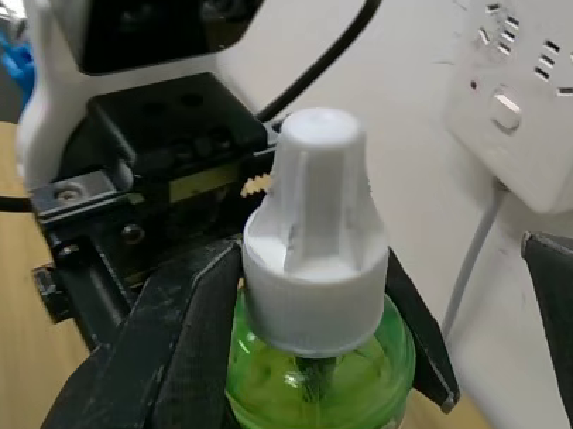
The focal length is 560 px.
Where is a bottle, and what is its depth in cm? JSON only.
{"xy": [321, 360], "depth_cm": 11.0}
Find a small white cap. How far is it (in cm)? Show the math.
Position in the image: (315, 237)
Edge pixels: (315, 109), (315, 357)
Apparent size = 357 - 109 = 248 px
Actual size ≈ 4.7 cm
Depth = focal length * actual size / apparent size = 560 * 4.7 / 248 = 10.6 cm
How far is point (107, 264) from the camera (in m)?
0.13
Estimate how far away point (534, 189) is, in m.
0.26
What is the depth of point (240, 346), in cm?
11.3
